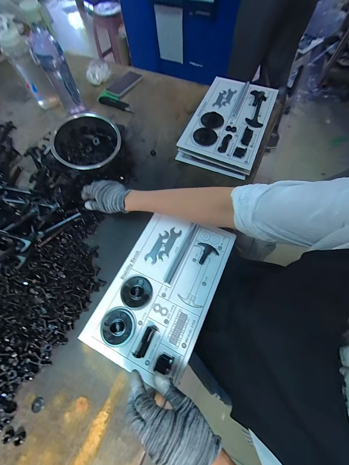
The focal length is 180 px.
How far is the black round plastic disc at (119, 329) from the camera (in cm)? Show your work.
Edges: (118, 307), (118, 346)
Real size: about 8.1 cm
Size in pixels = 346 - 307 = 39 px
Distance from the camera = focal length * real size / size in pixels = 180 * 8.1 / 39 = 37.4 cm
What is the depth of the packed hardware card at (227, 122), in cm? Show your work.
Edges: (239, 81), (210, 169)
Real size: about 29.8 cm
Size in pixels = sqrt((239 - 210)^2 + (169 - 81)^2) = 93 px
Distance from the camera = focal length * real size / size in pixels = 180 * 29.8 / 93 = 57.7 cm
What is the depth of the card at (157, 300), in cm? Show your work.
Edges: (216, 228), (129, 372)
Real size: about 39.6 cm
Size in pixels = sqrt((216 - 129)^2 + (372 - 228)^2) = 168 px
Distance from the camera = focal length * real size / size in pixels = 180 * 39.6 / 168 = 42.4 cm
